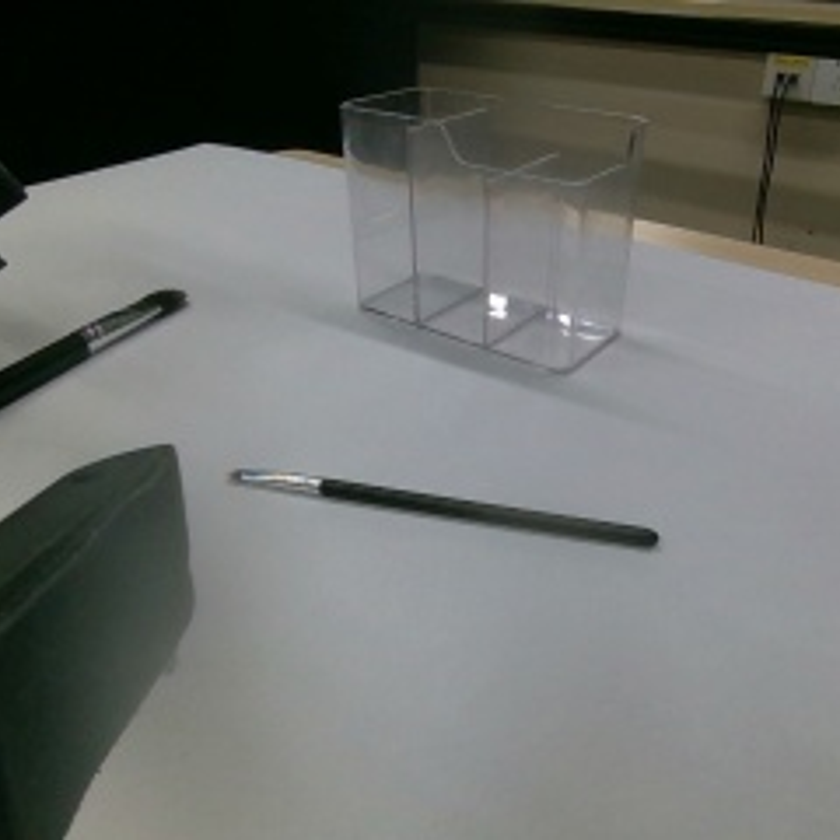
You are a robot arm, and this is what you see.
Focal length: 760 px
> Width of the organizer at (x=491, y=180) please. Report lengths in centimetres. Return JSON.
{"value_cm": 13.0}
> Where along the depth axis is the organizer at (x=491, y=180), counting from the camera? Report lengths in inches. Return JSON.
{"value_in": 12.1}
